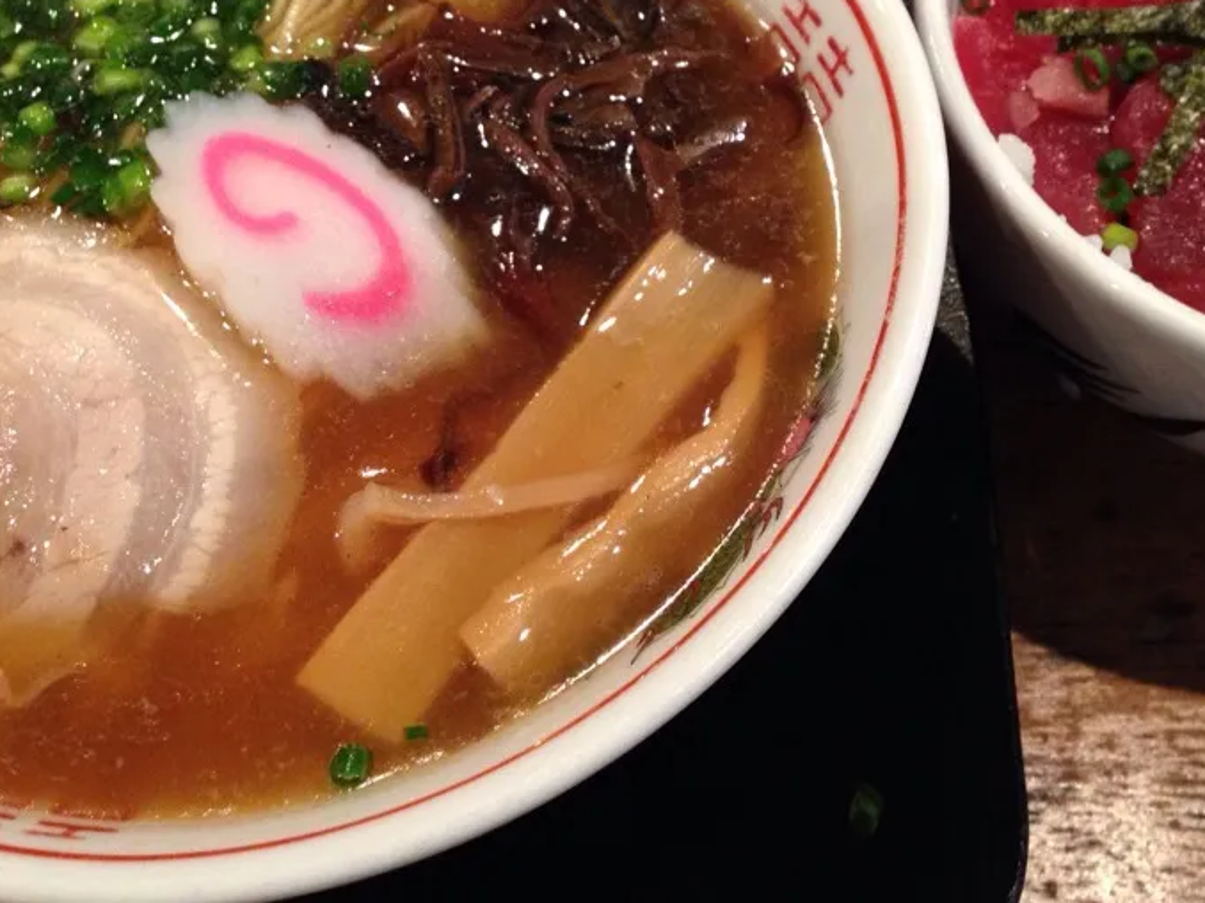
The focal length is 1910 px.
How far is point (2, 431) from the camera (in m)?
0.281
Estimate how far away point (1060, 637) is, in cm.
30.5
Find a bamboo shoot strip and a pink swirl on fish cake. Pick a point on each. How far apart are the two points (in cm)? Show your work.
Bamboo shoot strip: pixel (532, 447), depth ~ 28.4 cm
Pink swirl on fish cake: pixel (274, 224), depth ~ 30.6 cm
Difference in the image plane ~ 5.5 cm
Depth difference = 30.6 - 28.4 = 2.2 cm
Distance = sqrt(difference in the image plane**2 + depth difference**2) = sqrt(5.5**2 + 2.2**2) = 5.9 cm
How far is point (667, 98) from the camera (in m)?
0.322
